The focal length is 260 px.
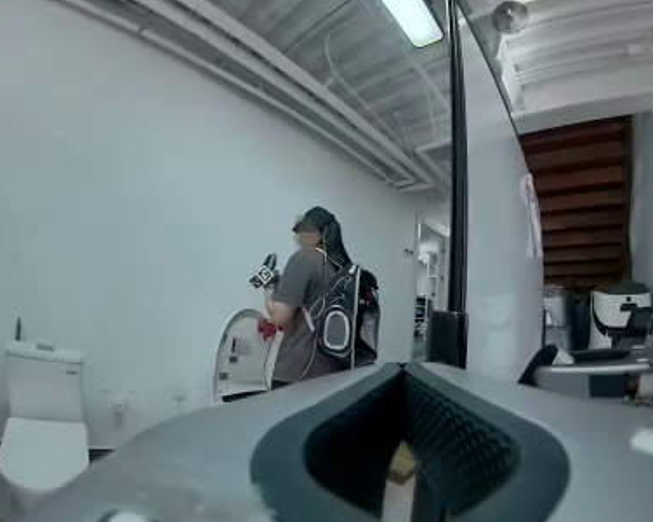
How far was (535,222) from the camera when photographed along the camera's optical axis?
2.501 ft

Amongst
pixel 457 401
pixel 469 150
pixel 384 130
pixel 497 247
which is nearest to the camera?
pixel 457 401

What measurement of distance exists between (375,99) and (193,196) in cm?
168.2

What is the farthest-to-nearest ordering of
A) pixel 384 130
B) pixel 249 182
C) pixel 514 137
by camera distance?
pixel 384 130 → pixel 249 182 → pixel 514 137

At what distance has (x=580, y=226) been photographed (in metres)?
1.90

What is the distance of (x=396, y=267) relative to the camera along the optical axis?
2985 mm

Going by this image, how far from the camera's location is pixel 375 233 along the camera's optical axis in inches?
109.89

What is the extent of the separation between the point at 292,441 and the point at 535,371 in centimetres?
23.1

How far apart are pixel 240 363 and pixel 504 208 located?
1.81 m

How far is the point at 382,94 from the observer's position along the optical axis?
1954 mm

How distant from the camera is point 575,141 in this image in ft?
4.66

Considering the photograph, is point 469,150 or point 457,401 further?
point 469,150

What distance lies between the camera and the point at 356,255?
260.9 centimetres

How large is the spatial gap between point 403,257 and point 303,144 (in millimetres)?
1738

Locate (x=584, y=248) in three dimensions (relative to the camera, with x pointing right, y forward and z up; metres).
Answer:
(2.973, 2.143, 0.050)

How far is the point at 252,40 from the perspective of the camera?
1.40 metres

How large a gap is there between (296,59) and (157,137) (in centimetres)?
121.5

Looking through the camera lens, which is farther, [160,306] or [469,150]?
[160,306]

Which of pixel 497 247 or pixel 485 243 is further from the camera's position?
pixel 497 247

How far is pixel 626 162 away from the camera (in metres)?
1.29

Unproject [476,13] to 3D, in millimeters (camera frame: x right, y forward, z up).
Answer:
(739, 882, 1350)

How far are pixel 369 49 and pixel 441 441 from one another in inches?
86.15

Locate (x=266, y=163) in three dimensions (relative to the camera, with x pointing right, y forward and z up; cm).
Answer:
(-50.5, 206.5, 77.1)
